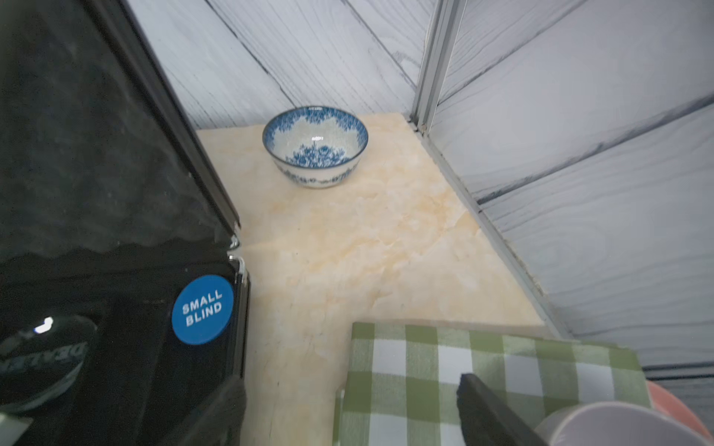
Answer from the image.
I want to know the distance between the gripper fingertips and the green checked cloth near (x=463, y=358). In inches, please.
Estimated at 5.0 inches.
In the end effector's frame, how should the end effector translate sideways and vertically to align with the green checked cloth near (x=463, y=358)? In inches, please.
Go 3.2 inches to the right and 2.8 inches down.
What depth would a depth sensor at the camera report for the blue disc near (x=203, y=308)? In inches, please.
Its depth is about 7.2 inches.
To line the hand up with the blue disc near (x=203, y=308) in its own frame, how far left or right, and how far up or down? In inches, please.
To center the blue disc near (x=203, y=308) on the tool axis, the gripper moves 4.4 inches to the left and 1.5 inches down.
